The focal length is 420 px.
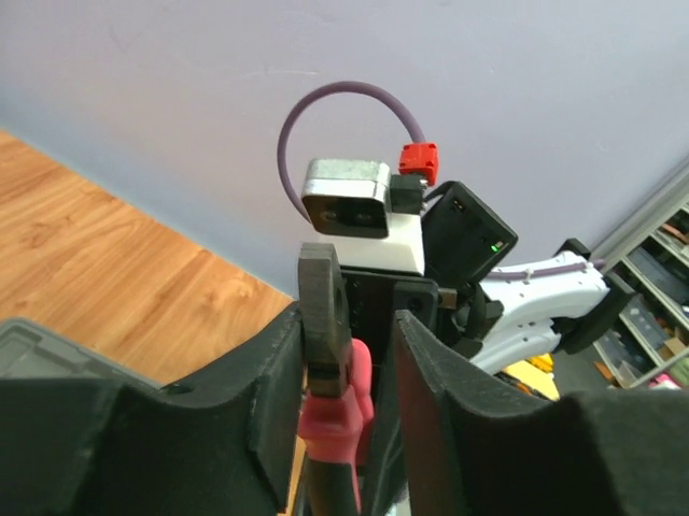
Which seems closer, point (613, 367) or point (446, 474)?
point (446, 474)

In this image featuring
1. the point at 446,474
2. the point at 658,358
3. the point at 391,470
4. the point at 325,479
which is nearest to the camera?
the point at 446,474

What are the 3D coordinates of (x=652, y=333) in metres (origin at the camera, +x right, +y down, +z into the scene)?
(2.324, 0.556, 3.198)

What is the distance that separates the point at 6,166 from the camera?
597 millimetres

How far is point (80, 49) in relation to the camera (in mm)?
631

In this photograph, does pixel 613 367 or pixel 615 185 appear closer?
pixel 615 185

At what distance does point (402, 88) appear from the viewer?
61.9 cm

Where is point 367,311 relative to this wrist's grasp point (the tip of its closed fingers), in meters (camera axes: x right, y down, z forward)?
(0.009, 0.008, 0.073)

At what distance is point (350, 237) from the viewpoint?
0.225 m

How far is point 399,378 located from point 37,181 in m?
0.698

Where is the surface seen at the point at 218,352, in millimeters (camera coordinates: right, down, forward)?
(-180, 122, 566)

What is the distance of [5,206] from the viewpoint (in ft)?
1.783

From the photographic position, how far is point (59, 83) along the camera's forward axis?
65.9cm

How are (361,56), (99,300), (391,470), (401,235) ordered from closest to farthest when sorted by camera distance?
(391,470), (401,235), (99,300), (361,56)

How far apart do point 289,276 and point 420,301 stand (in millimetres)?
607

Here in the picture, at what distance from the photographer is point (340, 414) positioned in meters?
0.141

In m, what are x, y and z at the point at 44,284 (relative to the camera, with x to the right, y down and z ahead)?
(-0.364, 0.027, 0.493)

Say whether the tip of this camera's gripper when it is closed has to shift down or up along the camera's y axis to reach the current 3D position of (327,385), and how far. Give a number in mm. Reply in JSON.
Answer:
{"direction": "down", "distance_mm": 22}

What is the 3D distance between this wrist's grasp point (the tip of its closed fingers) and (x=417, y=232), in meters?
0.088

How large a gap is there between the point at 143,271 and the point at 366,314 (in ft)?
1.584

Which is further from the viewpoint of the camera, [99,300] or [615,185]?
[615,185]

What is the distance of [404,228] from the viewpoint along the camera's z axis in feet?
0.719

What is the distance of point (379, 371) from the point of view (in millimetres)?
229

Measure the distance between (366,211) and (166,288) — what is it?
1.585 ft

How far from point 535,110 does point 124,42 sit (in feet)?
2.035

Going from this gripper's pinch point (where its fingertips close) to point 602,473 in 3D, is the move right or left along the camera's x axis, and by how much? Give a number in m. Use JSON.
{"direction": "right", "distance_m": 0.019}

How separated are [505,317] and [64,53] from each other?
735mm
